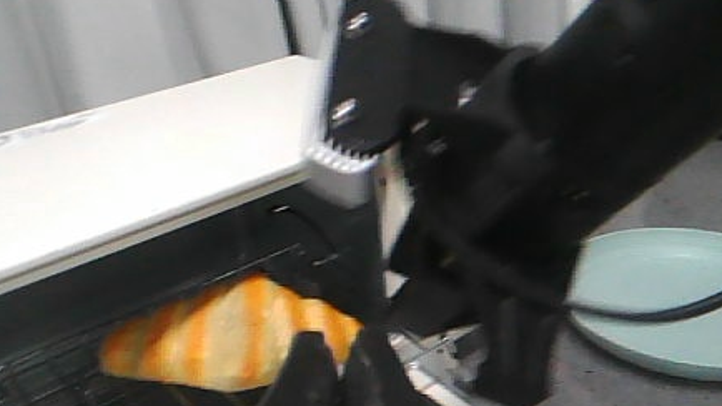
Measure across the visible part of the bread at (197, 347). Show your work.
Actual span ≈ 13.4 cm
Endpoints: (112, 374), (332, 307)
Span in the image = √((332 − 112)² + (374 − 307)²) = 230 px
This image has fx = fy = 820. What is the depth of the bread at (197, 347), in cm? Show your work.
Depth = focal length × actual span ÷ span in the image = 820 × 13.4 ÷ 230 = 47.8 cm
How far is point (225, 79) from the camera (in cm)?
62.5
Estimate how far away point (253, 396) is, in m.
0.50
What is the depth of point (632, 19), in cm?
24.0
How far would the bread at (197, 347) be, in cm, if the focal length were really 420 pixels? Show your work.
Depth = focal length × actual span ÷ span in the image = 420 × 13.4 ÷ 230 = 24.5 cm
